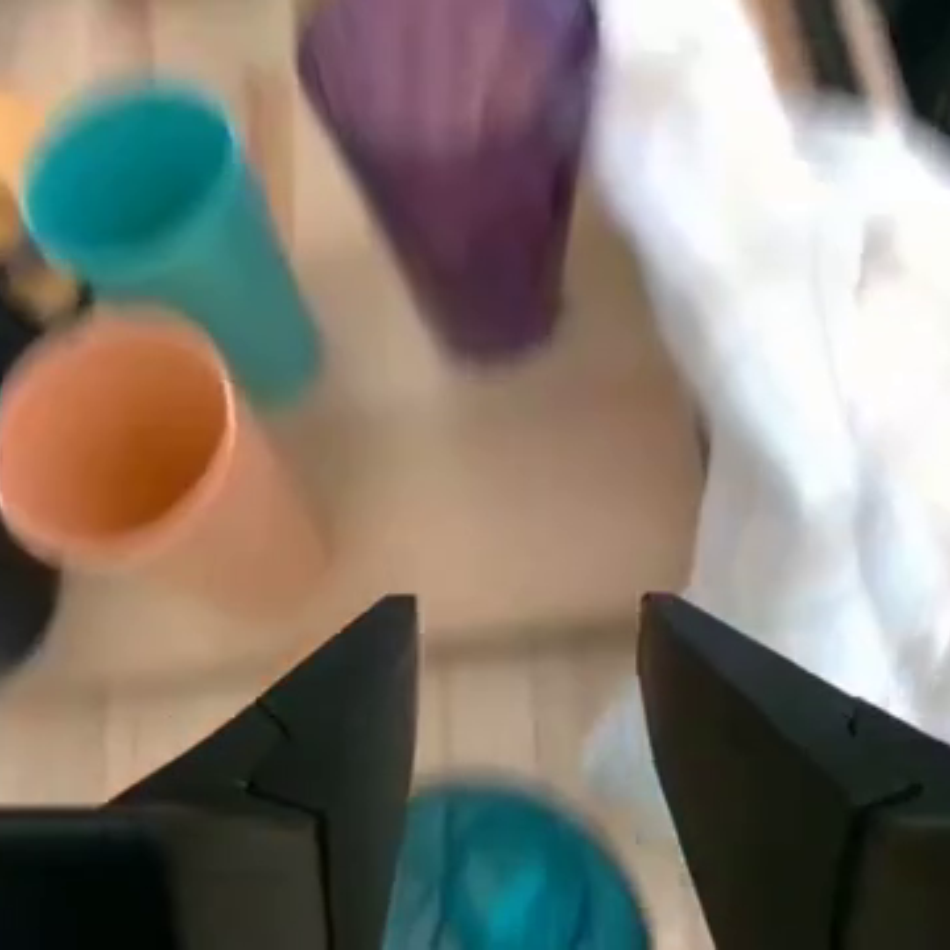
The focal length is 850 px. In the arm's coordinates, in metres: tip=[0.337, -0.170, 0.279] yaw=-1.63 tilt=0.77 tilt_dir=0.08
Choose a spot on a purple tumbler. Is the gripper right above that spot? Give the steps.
Purple tumbler: at (481, 130)
Spot straight below the gripper: (568, 779)
Error right in the image ≈ -0.015 m
Error up in the image ≈ 0.164 m
Image right, in the arm's axes = (cos(yaw), sin(yaw)) = (cos(-1.63), sin(-1.63)) = (-0.059, -0.998)
Image up, in the arm's axes = (-sin(yaw), cos(yaw)) = (0.998, -0.059)
Move = error right · image right + error up · image up = -0.015 · (-0.059, -0.998) + 0.164 · (0.998, -0.059) = (0.165, 0.005) m
Goal = tip + move = (0.337, -0.170) + (0.165, 0.005) = (0.502, -0.165) m
Length of the move = √(0.165² + 0.005²) = 0.165 m
Lined up (within 0.02 m)? 0.165 ≥ 0.02, so no
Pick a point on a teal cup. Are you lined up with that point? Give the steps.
Teal cup: at (141, 196)
Spot straight below the gripper: (568, 779)
Error right in the image ≈ -0.150 m
Error up in the image ≈ 0.199 m
Image right, in the arm's axes = (cos(yaw), sin(yaw)) = (cos(-1.63), sin(-1.63)) = (-0.059, -0.998)
Image up, in the arm's axes = (-sin(yaw), cos(yaw)) = (0.998, -0.059)
Move = error right · image right + error up · image up = -0.150 · (-0.059, -0.998) + 0.199 · (0.998, -0.059) = (0.207, 0.138) m
Goal = tip + move = (0.337, -0.170) + (0.207, 0.138) = (0.544, -0.032) m
Length of the move = √(0.207² + 0.138²) = 0.249 m
Lined up (within 0.02 m)? 0.249 ≥ 0.02, so no
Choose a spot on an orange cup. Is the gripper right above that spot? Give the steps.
Orange cup: at (141, 484)
Spot straight below the gripper: (568, 779)
Error right in the image ≈ -0.148 m
Error up in the image ≈ 0.093 m
Image right, in the arm's axes = (cos(yaw), sin(yaw)) = (cos(-1.63), sin(-1.63)) = (-0.059, -0.998)
Image up, in the arm's axes = (-sin(yaw), cos(yaw)) = (0.998, -0.059)
Move = error right · image right + error up · image up = -0.148 · (-0.059, -0.998) + 0.093 · (0.998, -0.059) = (0.102, 0.142) m
Goal = tip + move = (0.337, -0.170) + (0.102, 0.142) = (0.439, -0.028) m
Length of the move = √(0.102² + 0.142²) = 0.175 m
Lined up (within 0.02 m)? 0.175 ≥ 0.02, so no
